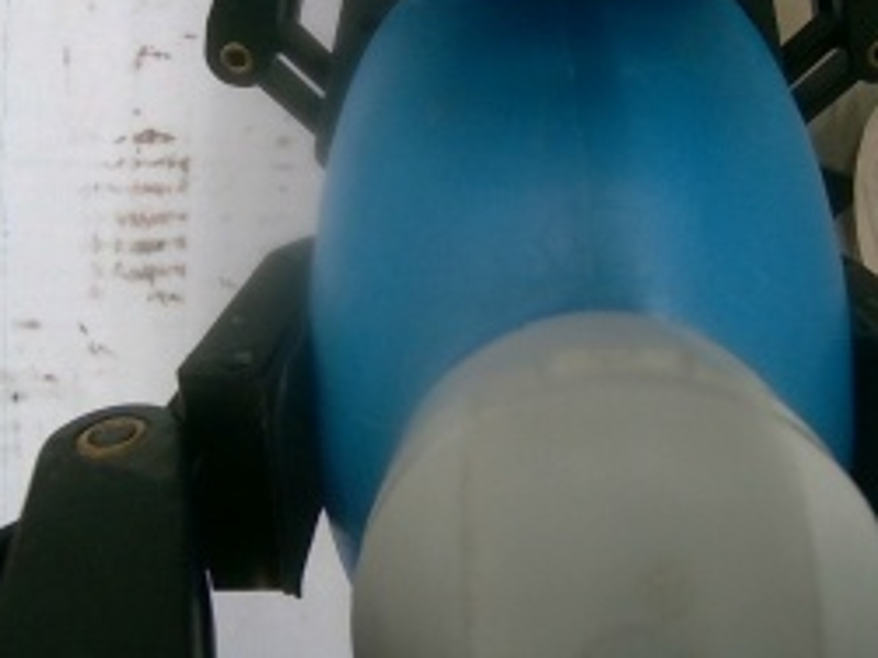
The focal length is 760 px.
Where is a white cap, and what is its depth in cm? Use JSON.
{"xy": [620, 512], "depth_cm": 5.1}
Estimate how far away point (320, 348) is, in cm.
8.1
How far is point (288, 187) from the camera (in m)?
0.310
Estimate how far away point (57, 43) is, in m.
0.305
